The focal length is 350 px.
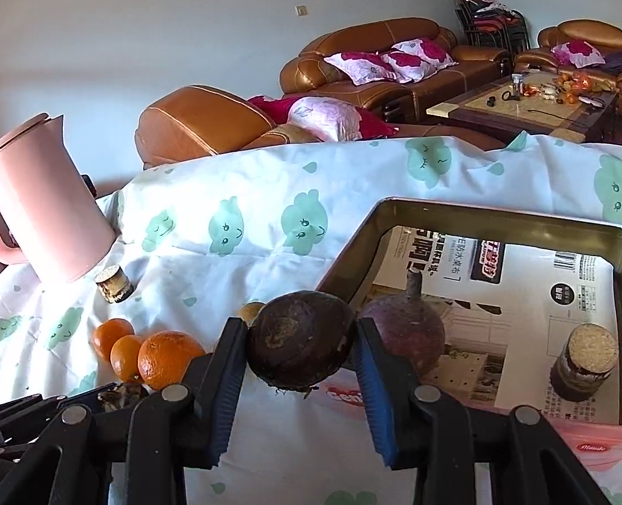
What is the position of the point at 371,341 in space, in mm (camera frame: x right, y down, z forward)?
(19, 28, 104)

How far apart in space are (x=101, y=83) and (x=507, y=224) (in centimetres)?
242.1

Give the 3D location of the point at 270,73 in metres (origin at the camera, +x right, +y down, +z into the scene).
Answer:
(-0.311, -1.396, 2.424)

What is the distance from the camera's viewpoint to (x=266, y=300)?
0.887 feet

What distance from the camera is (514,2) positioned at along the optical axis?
2.691 meters

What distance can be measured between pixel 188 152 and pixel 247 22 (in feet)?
5.343

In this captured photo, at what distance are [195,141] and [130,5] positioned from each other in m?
1.557

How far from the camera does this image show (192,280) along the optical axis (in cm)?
31.7

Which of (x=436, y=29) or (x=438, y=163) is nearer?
(x=438, y=163)

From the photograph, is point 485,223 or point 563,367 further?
point 485,223

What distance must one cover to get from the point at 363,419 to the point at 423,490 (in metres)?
0.132

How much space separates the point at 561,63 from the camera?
7.072 ft

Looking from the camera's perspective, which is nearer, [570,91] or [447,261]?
[447,261]

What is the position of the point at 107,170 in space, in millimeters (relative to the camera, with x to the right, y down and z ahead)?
(-1393, -558, 2024)

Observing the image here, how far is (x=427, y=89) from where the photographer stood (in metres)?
2.076

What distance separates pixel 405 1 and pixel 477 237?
374.7 centimetres

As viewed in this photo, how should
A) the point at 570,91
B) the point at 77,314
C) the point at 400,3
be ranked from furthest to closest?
1. the point at 400,3
2. the point at 570,91
3. the point at 77,314

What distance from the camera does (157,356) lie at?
0.645 feet

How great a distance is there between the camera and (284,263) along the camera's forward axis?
11.75 inches

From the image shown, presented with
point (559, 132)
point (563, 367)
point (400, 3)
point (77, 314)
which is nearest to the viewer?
point (563, 367)

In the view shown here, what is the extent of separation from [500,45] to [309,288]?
397.3cm

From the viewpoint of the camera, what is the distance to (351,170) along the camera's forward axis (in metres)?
0.298

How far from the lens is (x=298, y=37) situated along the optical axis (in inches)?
95.24
